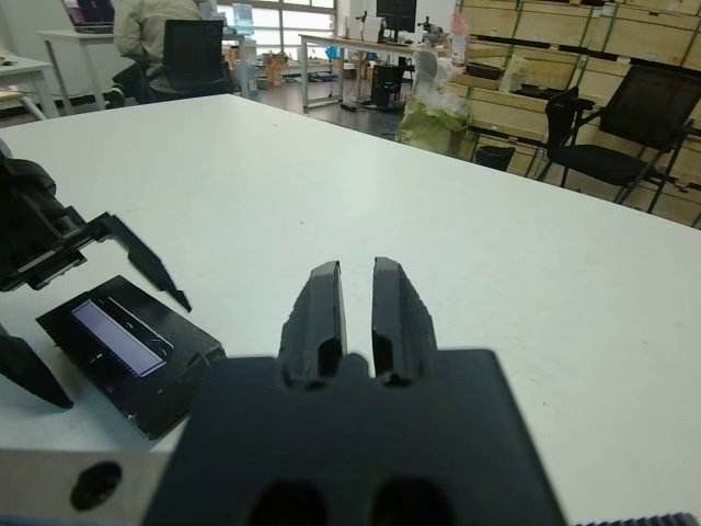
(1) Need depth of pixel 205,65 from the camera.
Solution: 1799 mm
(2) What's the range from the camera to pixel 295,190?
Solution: 449 mm
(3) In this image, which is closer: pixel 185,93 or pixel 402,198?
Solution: pixel 402,198
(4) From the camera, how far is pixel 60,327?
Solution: 199 mm
